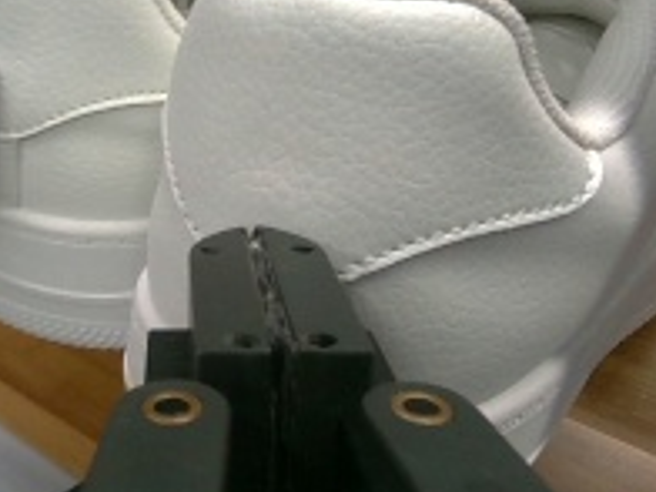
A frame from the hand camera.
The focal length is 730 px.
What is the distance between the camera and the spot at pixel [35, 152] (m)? I'd estimate 0.177 metres.
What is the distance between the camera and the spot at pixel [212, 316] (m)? I'd estimate 0.083 metres.
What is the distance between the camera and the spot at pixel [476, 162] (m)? I'd estimate 0.096 metres.
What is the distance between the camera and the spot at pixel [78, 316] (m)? I'd estimate 0.195 metres.
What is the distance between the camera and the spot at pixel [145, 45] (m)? I'd estimate 0.174 metres.
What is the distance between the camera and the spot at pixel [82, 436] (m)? I'd estimate 0.382 metres.
